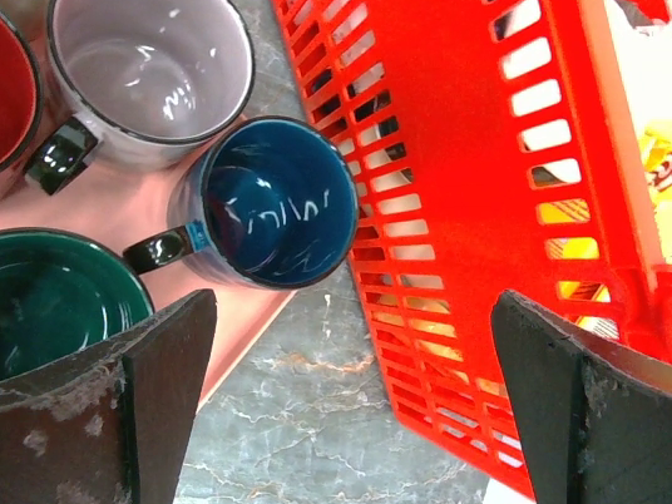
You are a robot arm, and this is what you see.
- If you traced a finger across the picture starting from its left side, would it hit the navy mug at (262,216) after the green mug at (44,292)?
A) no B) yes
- B
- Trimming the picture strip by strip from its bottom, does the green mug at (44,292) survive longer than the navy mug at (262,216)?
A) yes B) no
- B
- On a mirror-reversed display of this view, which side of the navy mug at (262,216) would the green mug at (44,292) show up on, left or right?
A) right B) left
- A
